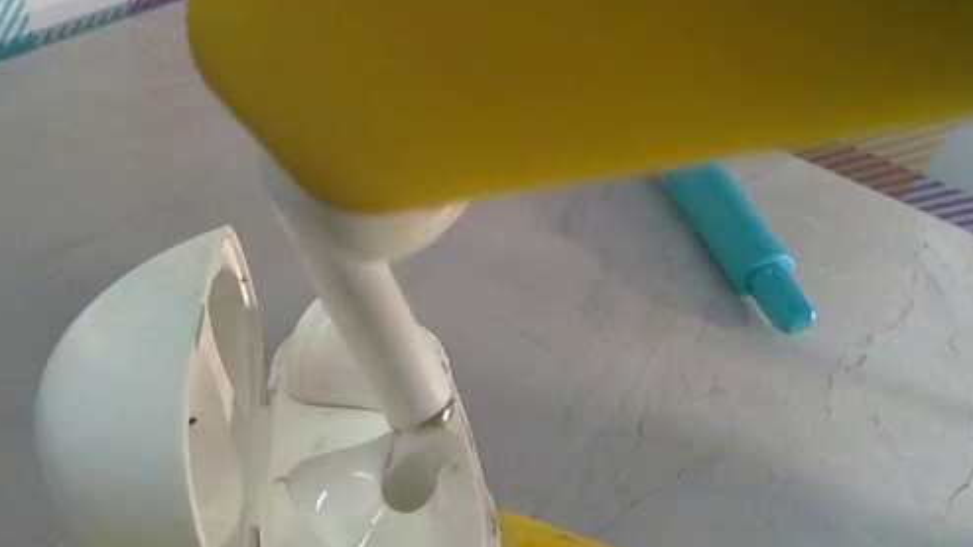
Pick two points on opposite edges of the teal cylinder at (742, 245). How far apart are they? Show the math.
Actual size ≈ 3.3 cm
Opposite edges: (716, 264), (768, 228)
Apparent size = sqrt((768 - 716)^2 + (264 - 228)^2) = 63 px
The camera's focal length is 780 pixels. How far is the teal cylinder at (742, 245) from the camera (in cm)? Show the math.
Distance = focal length * actual size / apparent size = 780 * 3.3 / 63 = 40.9 cm
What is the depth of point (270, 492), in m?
0.068
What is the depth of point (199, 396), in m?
0.067
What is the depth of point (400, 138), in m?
0.039
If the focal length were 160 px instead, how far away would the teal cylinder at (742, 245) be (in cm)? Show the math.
Distance = focal length * actual size / apparent size = 160 * 3.3 / 63 = 8.4 cm
